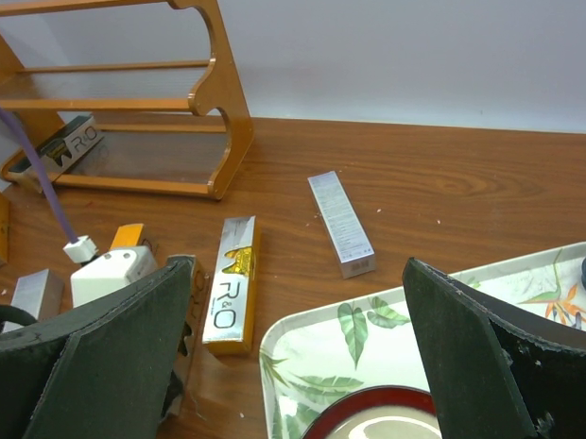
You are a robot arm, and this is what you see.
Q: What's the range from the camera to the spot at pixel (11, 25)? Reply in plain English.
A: The spot at pixel (11, 25) lies at roughly 30.1 inches from the camera.
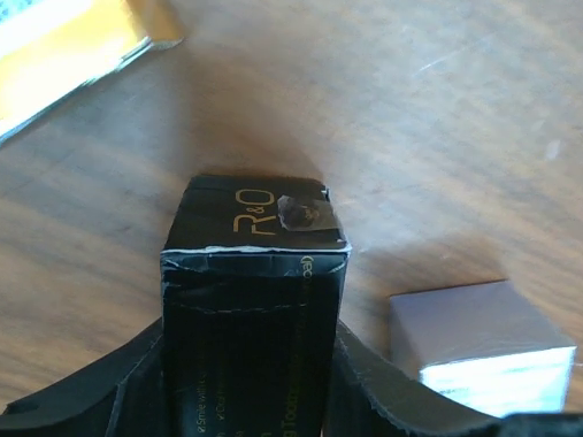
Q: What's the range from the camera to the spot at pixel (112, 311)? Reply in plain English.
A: The spot at pixel (112, 311) lies at roughly 6.0 inches from the camera.
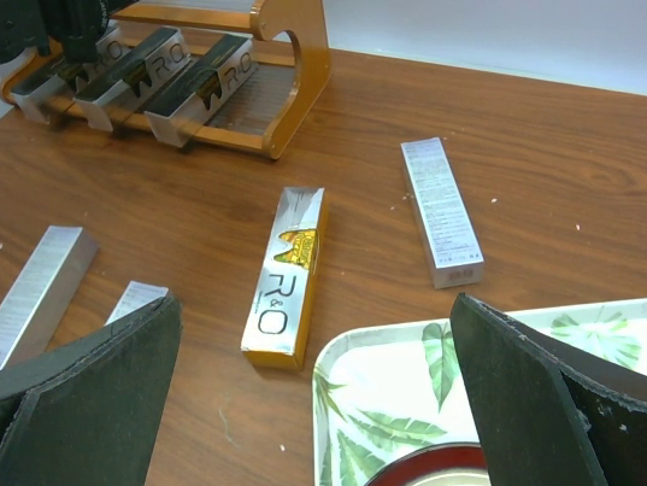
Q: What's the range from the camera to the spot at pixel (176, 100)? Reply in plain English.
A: The spot at pixel (176, 100) lies at roughly 22.7 inches from the camera.
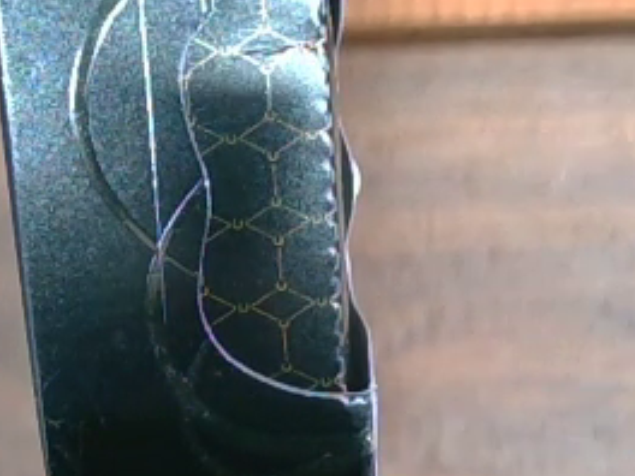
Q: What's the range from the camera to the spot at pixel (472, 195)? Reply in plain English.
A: The spot at pixel (472, 195) lies at roughly 8.5 inches from the camera.
